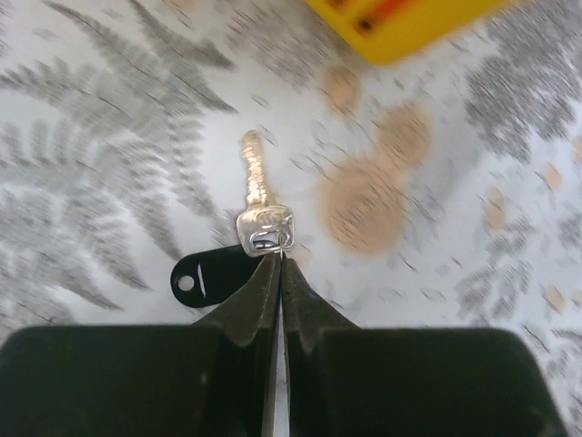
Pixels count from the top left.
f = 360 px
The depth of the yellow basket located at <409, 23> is 5.0 inches.
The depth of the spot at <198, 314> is 5.7 inches.
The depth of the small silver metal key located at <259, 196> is 6.0 inches.
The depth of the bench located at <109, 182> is 5.4 inches.
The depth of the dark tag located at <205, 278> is 5.7 inches.
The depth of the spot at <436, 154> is 7.1 inches.
